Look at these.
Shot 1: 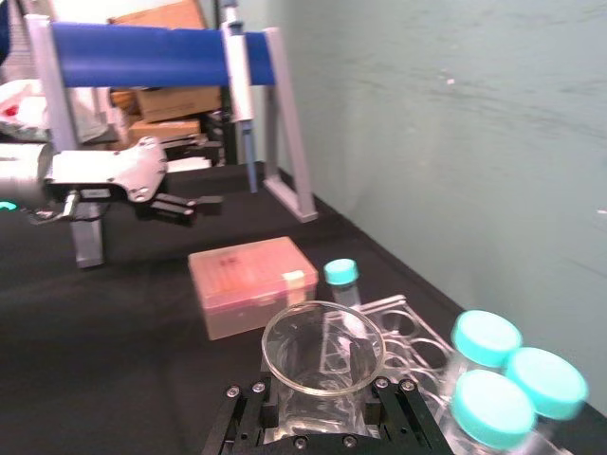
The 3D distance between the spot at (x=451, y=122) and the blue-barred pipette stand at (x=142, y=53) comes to 55.0 centimetres.
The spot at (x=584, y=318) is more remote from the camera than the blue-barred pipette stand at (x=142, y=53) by 13.2 centimetres.
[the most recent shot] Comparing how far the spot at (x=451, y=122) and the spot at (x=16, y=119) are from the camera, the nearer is the spot at (x=451, y=122).
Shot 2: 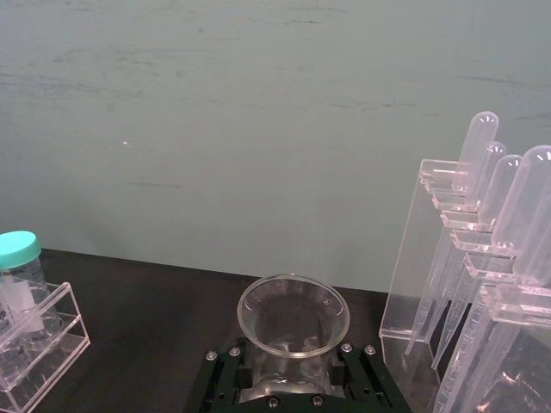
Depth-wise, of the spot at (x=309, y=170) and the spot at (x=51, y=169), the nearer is the spot at (x=309, y=170).
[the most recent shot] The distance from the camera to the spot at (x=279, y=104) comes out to 58.1 centimetres.
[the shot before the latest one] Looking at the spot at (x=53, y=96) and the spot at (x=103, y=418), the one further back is the spot at (x=53, y=96).
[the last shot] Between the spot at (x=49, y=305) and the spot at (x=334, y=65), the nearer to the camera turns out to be the spot at (x=49, y=305).
